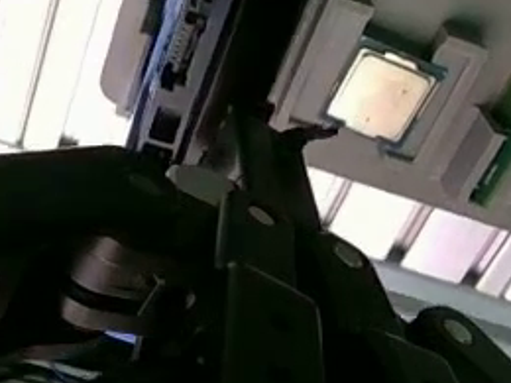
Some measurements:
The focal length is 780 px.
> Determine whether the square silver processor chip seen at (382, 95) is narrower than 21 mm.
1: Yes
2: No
2
